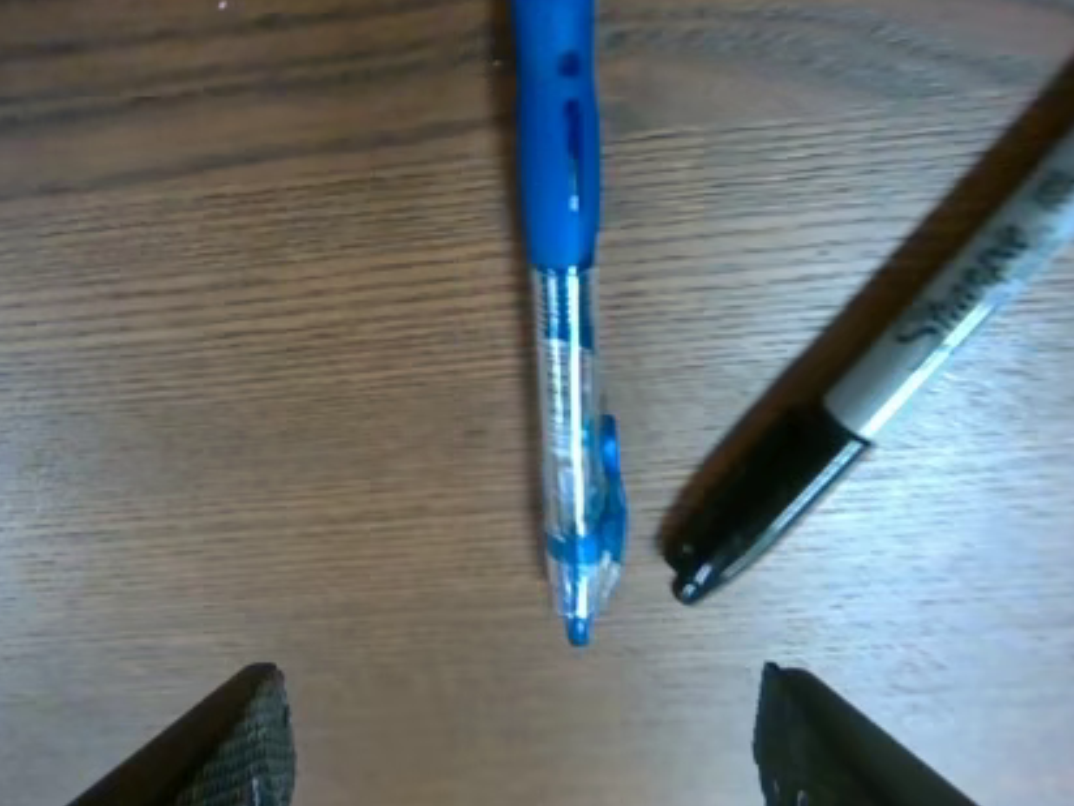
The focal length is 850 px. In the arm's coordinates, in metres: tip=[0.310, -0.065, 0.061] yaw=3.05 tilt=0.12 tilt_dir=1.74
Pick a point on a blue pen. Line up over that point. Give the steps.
Blue pen: pixel (585, 512)
Going straight down, the gripper lands at: (518, 385)
Error right in the image ≈ 0.012 m
Error up in the image ≈ -0.023 m
Image right, in the arm's axes = (cos(yaw), sin(yaw)) = (cos(3.05), sin(3.05)) = (-0.996, 0.091)
Image up, in the arm's axes = (-sin(yaw), cos(yaw)) = (-0.091, -0.996)
Move = error right × image right + error up × image up = 0.012 × (-0.996, 0.091) + (-0.023) × (-0.091, -0.996) = (-0.010, 0.024) m
Target = tip + move = (0.310, -0.065) + (-0.010, 0.024) = (0.300, -0.041) m
Distance to move = √((-0.010)² + 0.024²) = 0.026 m
Already lined up (within 0.02 m)? 0.026 ≥ 0.02, so no
